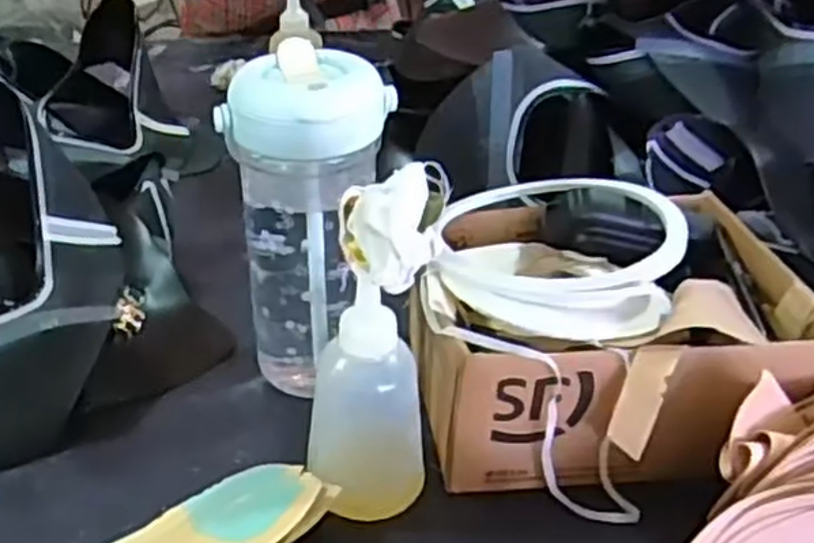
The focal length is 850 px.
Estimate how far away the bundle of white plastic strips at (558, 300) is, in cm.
49.3
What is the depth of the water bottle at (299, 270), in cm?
52.8
